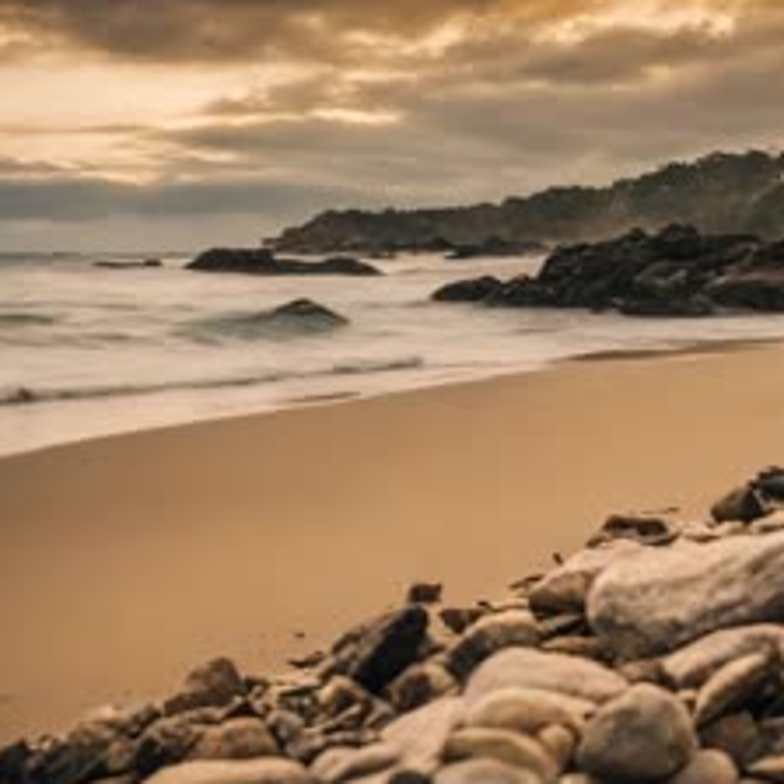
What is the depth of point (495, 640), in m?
3.635
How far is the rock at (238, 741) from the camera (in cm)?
302.3
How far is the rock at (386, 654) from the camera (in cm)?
358.4
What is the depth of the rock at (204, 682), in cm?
352.0
